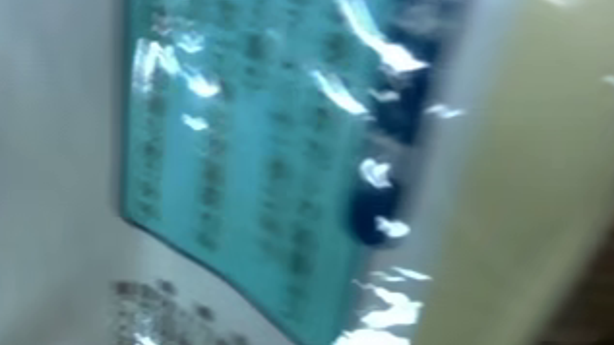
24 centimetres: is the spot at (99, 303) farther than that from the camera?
no
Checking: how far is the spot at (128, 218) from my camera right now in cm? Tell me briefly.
That's 11.3 centimetres.
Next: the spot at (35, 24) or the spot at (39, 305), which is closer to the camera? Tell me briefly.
I'd say the spot at (35, 24).
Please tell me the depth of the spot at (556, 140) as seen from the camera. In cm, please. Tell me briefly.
Approximately 8.0 centimetres.
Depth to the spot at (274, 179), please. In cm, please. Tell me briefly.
The spot at (274, 179) sits about 9.4 centimetres away.
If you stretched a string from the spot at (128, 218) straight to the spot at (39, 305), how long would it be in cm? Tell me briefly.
Close to 4.2 centimetres.
